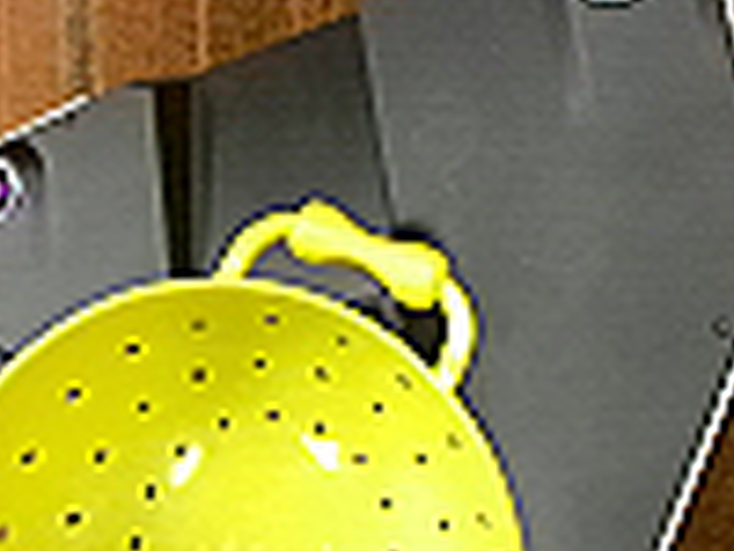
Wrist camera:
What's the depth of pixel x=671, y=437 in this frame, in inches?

It's 14.2 inches away.

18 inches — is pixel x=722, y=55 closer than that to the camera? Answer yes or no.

Yes.

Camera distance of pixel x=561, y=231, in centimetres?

Looks like 40.0 centimetres.

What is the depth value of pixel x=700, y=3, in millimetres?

Roughly 370 millimetres.

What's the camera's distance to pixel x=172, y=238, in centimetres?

About 54.0 centimetres from the camera.

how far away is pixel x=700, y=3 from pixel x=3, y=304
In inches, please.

I'd say 22.0 inches.

